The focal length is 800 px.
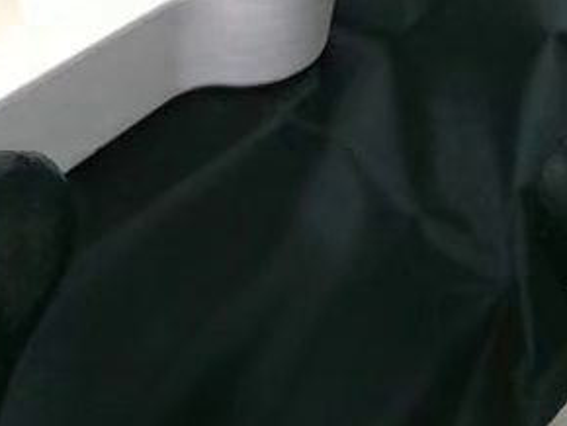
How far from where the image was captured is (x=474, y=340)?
0.170 m

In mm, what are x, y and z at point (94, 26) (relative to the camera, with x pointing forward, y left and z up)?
(169, 42, 41)

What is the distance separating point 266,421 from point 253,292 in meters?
0.027

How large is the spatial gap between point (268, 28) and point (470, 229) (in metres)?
0.069

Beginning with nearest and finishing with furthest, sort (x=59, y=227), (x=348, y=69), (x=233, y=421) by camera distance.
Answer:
(x=59, y=227) → (x=233, y=421) → (x=348, y=69)

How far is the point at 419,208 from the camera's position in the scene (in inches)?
7.29

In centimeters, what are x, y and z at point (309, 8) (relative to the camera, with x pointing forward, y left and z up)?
(20.0, -0.7, 5.3)

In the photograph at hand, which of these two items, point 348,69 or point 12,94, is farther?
point 348,69

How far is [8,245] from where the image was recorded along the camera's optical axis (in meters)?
0.082

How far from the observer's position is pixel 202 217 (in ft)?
0.577

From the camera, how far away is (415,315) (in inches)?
6.69

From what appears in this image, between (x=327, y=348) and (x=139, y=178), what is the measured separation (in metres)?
0.058

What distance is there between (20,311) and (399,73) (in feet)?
0.483

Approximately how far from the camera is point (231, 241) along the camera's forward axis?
173mm

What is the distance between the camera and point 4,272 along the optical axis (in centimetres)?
8.0

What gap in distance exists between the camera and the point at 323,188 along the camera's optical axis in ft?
0.605

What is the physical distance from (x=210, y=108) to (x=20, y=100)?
0.055 metres

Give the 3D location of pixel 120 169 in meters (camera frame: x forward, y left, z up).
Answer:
(0.183, 0.038, 0.010)

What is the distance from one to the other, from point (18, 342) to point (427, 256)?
0.363 feet

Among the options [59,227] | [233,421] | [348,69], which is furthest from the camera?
[348,69]

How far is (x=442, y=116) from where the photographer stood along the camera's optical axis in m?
0.204

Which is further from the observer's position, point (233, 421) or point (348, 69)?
point (348, 69)

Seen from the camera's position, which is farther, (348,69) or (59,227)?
(348,69)
